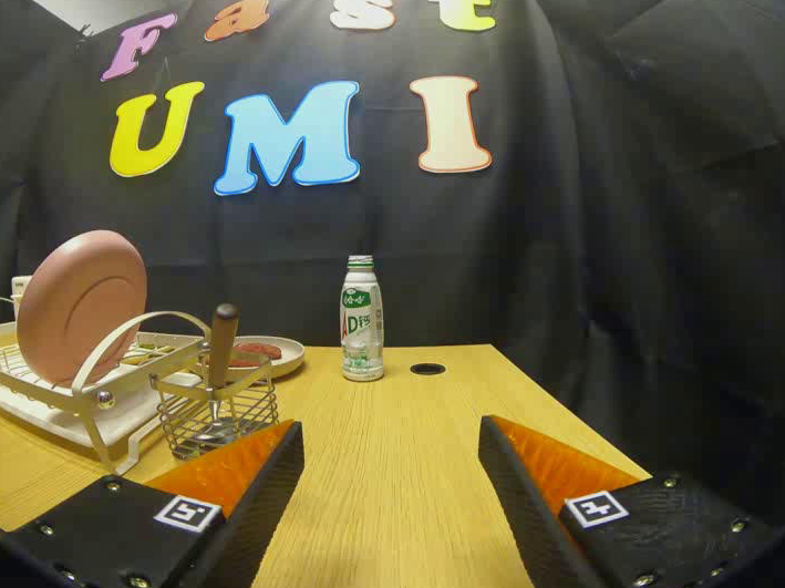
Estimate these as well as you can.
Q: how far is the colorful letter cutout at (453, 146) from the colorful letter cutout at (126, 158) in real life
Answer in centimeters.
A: 86.3 cm.
